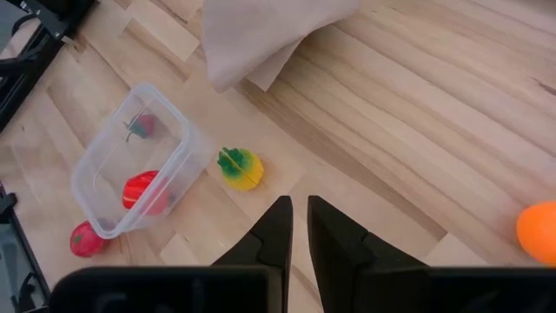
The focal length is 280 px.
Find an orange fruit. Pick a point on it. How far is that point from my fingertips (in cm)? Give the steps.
Where the fingertips would meet: pixel (303, 207), depth ≈ 10.9 cm
Orange fruit: pixel (538, 230), depth ≈ 22.8 cm
Ahead = object depth − fingertip depth = 22.8 − 10.9 = 11.9 cm
Right of the fingertips ≈ 20.3 cm
Down from the fingertips ≈ 4.0 cm
Distance = √(ahead² + right² + down²) = √(11.9² + 20.3² + 4.0²) = 23.9 cm
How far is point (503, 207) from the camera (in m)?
0.26
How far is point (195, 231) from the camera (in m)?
0.38
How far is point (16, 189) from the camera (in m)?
0.54
